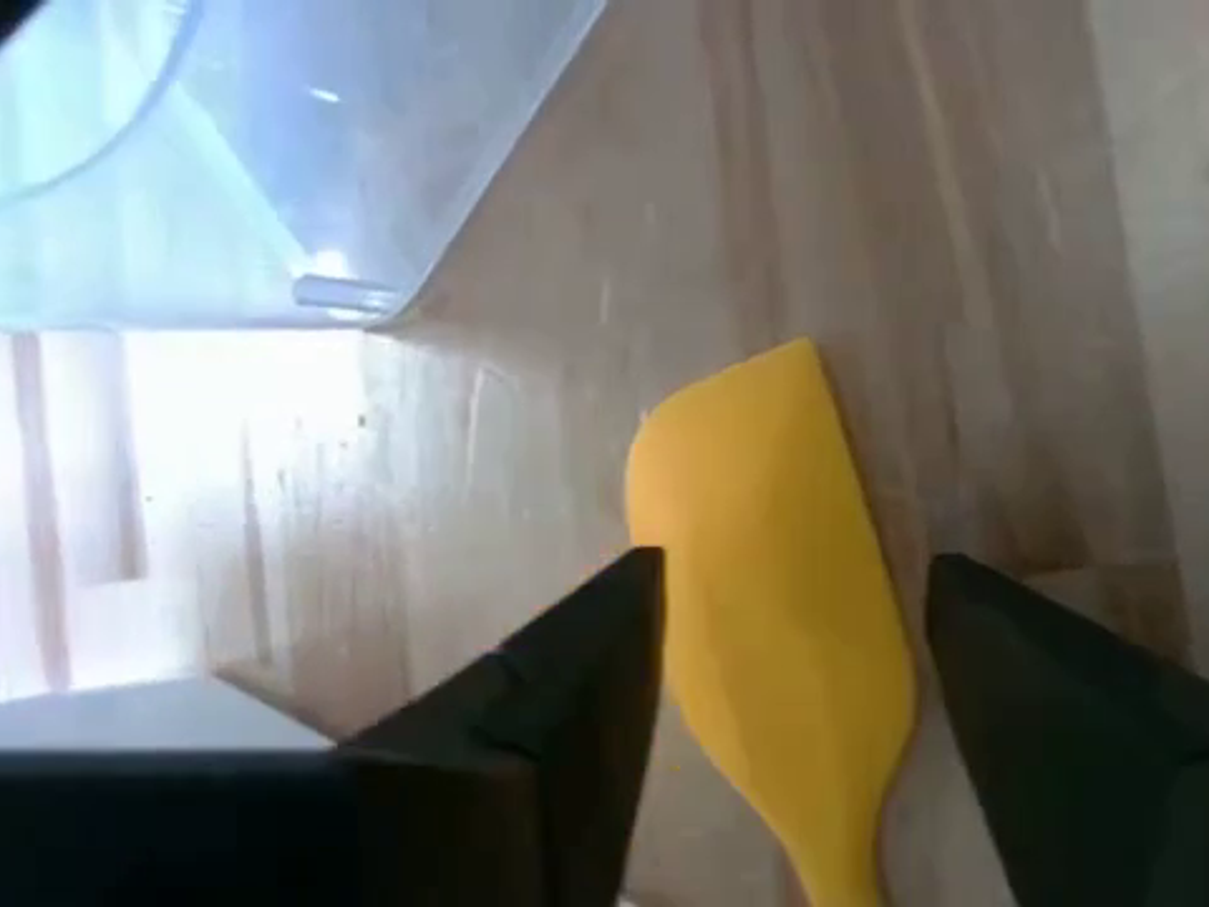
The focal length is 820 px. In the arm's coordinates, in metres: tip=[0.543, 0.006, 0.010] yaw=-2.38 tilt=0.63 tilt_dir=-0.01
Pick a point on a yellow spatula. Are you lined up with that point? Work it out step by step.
Yellow spatula: at (771, 605)
Going straight down, the gripper lands at: (801, 603)
Offset right in the image ~ 0.001 m
Offset up in the image ~ 0.001 m
Image right, in the arm's axes = (cos(yaw), sin(yaw)) = (cos(-2.38), sin(-2.38)) = (-0.724, -0.690)
Image up, in the arm's axes = (-sin(yaw), cos(yaw)) = (0.690, -0.724)
Move = offset right * image right + offset up * image up = 0.001 * (-0.724, -0.690) + 0.001 * (0.690, -0.724) = (0.000, -0.001) m
New position = tip + move = (0.543, 0.006) + (0.000, -0.001) = (0.543, 0.005) m
Length of the move = sqrt(0.000**2 + (-0.001)**2) = 0.001 m
Lined up (within 0.02 m)? 0.001 < 0.02, so yes
